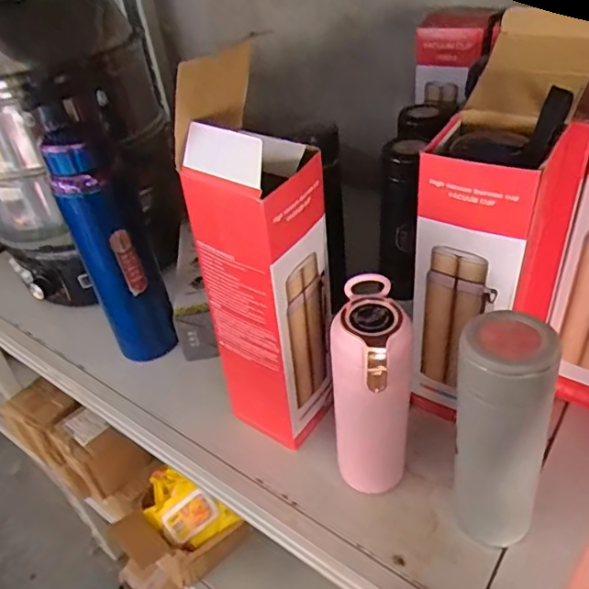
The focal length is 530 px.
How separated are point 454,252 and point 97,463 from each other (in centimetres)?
81.0

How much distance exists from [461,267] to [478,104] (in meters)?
0.14

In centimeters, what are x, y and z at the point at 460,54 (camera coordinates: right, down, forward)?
(21.0, -30.4, 66.9)

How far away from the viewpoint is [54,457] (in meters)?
1.09

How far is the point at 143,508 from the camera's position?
3.258 feet

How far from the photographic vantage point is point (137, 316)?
65.7cm

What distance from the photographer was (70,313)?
2.771 feet

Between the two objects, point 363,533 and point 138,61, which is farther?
point 138,61

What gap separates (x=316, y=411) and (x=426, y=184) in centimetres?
26.9

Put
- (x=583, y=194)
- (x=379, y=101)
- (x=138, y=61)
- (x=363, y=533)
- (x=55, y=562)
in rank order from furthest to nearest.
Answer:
(x=55, y=562) > (x=379, y=101) > (x=138, y=61) > (x=363, y=533) > (x=583, y=194)

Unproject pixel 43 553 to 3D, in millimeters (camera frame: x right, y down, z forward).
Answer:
(-799, 825, 1681)

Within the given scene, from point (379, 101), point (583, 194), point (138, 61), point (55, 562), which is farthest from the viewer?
point (55, 562)

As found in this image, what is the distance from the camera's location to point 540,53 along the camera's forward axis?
44.3 centimetres

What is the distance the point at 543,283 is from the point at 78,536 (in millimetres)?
1658

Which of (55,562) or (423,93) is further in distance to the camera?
(55,562)

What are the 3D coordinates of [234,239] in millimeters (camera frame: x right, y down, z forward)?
(-47, -43, 412)

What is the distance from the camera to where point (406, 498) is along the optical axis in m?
0.50

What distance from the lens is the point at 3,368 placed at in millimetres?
1159

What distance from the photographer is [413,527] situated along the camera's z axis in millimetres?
475

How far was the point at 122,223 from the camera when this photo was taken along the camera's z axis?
0.59 meters

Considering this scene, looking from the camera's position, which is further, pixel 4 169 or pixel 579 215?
pixel 4 169

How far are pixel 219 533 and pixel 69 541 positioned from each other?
99.3cm

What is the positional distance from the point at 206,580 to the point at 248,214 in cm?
84.2
